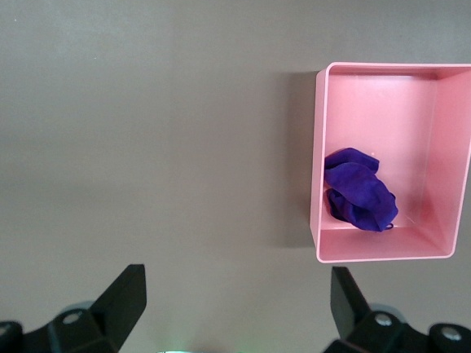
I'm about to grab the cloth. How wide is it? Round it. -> 10 cm
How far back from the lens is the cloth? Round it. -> 55 cm
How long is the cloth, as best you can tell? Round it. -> 15 cm
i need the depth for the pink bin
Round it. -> 52 cm
